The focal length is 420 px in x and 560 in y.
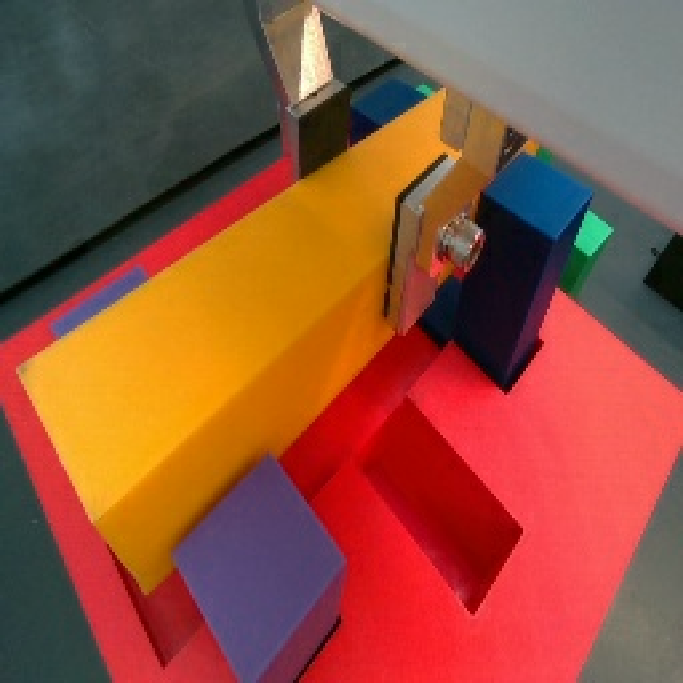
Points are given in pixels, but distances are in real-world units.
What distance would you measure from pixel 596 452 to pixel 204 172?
304 millimetres

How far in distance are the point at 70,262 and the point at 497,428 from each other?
11.17 inches

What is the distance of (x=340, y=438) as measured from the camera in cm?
18.6

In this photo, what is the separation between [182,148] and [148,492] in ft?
0.917

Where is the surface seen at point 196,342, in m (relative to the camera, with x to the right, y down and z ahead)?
(-0.033, 0.000, 0.100)

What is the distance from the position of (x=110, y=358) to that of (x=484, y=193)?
5.09 inches

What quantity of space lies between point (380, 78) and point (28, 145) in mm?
302

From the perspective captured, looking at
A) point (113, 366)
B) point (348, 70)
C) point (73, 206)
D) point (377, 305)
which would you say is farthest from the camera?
point (348, 70)

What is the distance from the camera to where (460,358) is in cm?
19.5

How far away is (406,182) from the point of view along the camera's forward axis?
0.458ft

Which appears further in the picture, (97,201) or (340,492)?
(97,201)

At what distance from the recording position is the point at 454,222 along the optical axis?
4.24 inches

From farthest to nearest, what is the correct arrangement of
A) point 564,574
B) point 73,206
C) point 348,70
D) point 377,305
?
point 348,70
point 73,206
point 564,574
point 377,305

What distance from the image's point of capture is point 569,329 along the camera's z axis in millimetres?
206

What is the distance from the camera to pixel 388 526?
0.158 meters

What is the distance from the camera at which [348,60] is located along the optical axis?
0.388 metres

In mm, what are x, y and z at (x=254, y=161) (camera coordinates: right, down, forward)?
(-65, -114, 346)

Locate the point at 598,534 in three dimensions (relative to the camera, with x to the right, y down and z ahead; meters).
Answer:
(0.103, 0.055, 0.160)

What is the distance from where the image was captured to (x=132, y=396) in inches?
3.60

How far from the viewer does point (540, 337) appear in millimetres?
203

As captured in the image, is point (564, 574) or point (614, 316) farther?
point (614, 316)

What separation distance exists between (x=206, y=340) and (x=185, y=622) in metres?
0.095

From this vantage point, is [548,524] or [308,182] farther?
[548,524]
